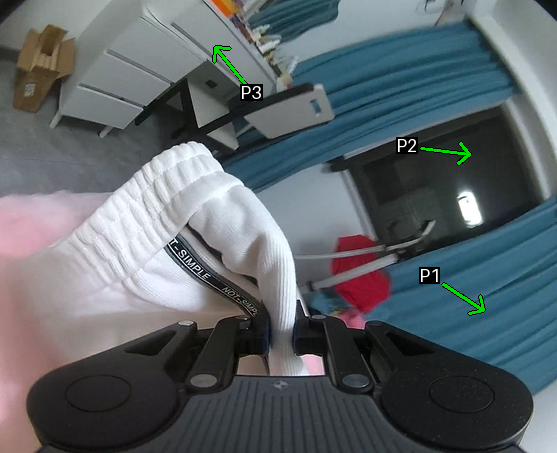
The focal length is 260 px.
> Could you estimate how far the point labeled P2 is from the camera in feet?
Approximately 5 feet.
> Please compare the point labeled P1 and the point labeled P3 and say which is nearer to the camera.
The point labeled P3.
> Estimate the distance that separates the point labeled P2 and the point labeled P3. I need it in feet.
Approximately 6 feet.
